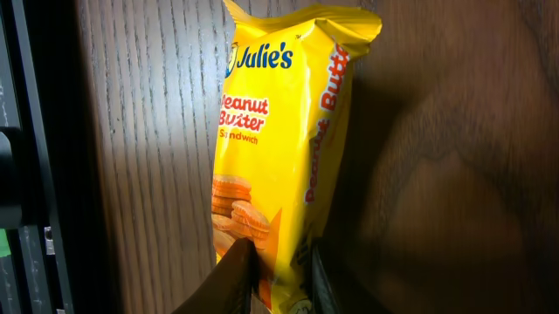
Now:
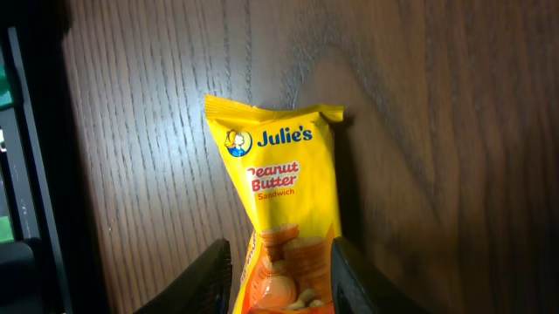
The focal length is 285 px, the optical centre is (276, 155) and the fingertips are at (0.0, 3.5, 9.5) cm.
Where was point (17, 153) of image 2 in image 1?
out of view
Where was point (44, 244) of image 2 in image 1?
[25, 139]
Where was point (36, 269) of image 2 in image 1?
[15, 169]
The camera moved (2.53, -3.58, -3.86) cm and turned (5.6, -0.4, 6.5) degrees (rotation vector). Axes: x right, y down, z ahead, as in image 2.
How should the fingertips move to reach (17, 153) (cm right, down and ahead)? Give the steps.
Match in image 1: out of view, so can't triangulate
Estimated depth ≈ 16.8 cm
Right of the camera ≈ -15.5 cm
Down from the camera ≈ -0.1 cm
Offset = (right, down, depth) − fingertips = (-15.5, -0.1, 16.8) − (0.0, 3.5, 9.5) = (-15.5, -3.6, 7.3) cm
Between the fingers? no
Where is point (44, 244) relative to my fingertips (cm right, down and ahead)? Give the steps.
Match in image 1: (25, 139)
Lens distortion: small
Without the rotation = (25, 139) rotated by (-5.6, 0.4, -6.5) degrees = (29, 195)
Shift in y = 195 − 244 = -49 px
Pixels from centre = 195 − 155 = 40 px
Depth = (focal length × move down − pixels from centre × move ahead) ÷ shift = (285 × (-3.58) − 40 × (-3.86)) ÷ (-49) = (-1020.3 − (-154.4)) ÷ (-49) = -865.9 ÷ (-49) = 17.7 cm
Right of the camera ≈ -14.7 cm
Down from the camera ≈ 5.6 cm
Offset = (right, down, depth) − fingertips = (-14.7, 5.6, 17.7) − (0.0, 3.5, 9.5) = (-14.7, 2.1, 8.2) cm
Between the fingers? no
